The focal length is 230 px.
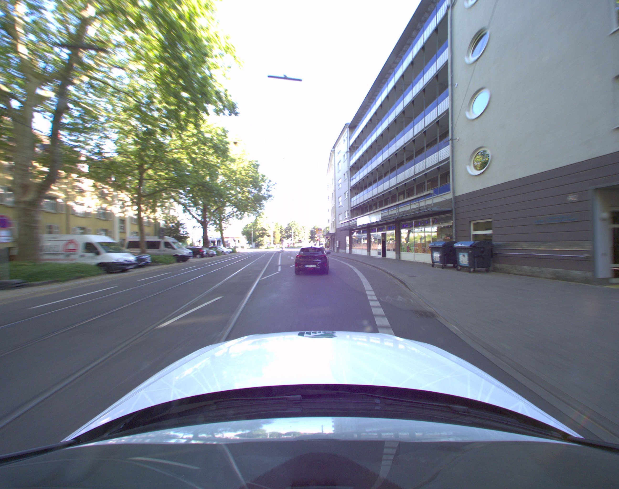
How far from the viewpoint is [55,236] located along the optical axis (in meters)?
13.5

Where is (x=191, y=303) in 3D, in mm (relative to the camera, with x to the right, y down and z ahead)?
(-3345, 1628, 6336)

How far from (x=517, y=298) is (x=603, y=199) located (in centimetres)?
480

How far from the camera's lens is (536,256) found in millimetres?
8785

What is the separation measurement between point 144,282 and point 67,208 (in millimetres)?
25616

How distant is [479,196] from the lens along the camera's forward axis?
11.3 meters

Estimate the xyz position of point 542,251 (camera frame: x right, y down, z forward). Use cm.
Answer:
(844, 29, 854)

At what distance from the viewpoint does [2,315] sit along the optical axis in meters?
5.63

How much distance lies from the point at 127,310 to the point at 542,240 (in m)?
13.4

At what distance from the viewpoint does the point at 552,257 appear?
8.24m

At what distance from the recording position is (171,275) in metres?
12.4

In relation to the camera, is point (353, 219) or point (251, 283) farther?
point (353, 219)

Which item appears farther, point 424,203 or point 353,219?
point 353,219

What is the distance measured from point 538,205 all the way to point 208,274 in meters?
15.0

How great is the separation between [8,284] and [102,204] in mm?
27950

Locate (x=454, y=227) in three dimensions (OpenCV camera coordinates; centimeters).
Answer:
(769, -82, 1266)

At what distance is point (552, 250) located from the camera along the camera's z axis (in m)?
8.25

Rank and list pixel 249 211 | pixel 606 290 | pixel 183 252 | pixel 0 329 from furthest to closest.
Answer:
pixel 249 211
pixel 183 252
pixel 606 290
pixel 0 329

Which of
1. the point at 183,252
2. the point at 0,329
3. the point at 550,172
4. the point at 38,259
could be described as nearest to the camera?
the point at 0,329

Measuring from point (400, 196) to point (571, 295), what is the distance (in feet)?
56.9

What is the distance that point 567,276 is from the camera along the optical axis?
784cm

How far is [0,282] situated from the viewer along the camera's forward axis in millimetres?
9844

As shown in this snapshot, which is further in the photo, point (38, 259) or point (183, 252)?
point (183, 252)
